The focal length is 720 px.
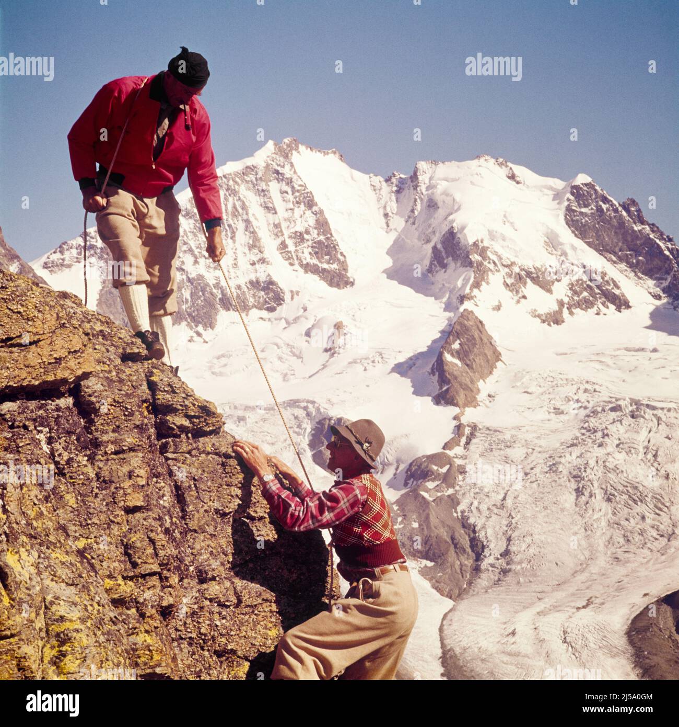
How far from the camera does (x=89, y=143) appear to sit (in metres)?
7.75

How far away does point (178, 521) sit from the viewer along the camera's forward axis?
22.2 ft

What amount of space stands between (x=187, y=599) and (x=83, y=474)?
4.71 ft

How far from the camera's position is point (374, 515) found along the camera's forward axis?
6.40 meters

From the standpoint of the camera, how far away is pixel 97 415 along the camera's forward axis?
6812 millimetres

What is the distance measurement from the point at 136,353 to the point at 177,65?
304cm

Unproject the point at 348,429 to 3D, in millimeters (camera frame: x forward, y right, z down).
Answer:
(6914, 83, 636)

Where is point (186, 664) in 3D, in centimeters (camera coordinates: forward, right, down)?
(608, -129, 254)

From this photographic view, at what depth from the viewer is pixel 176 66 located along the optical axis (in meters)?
7.25

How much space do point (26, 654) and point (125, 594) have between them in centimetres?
137

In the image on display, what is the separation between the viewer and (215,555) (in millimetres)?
6785

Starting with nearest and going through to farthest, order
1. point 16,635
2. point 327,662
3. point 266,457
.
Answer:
point 16,635 < point 327,662 < point 266,457

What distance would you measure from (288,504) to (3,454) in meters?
2.37

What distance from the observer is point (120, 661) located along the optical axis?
5066 mm

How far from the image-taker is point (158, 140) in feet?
25.8

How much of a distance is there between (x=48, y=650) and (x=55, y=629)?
0.46ft

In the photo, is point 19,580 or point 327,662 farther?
point 327,662

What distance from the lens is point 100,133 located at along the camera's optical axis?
767 centimetres

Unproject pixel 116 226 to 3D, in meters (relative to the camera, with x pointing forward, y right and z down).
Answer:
(7.86, -2.44, -1.50)

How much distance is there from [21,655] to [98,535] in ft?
5.25

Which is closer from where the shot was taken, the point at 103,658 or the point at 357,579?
the point at 103,658

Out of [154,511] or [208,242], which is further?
[208,242]

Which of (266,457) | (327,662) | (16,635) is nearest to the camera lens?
(16,635)
